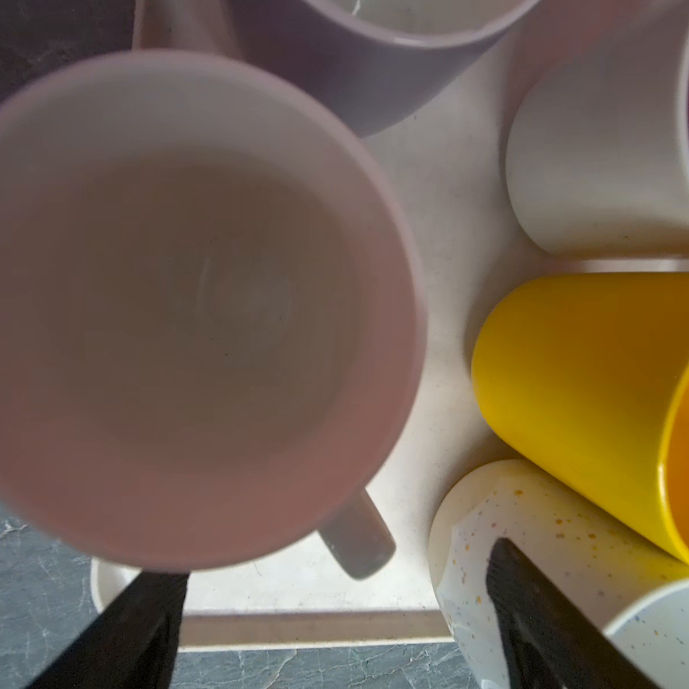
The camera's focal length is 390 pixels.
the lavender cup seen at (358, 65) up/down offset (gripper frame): 10cm up
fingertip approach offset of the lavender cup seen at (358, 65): 5cm
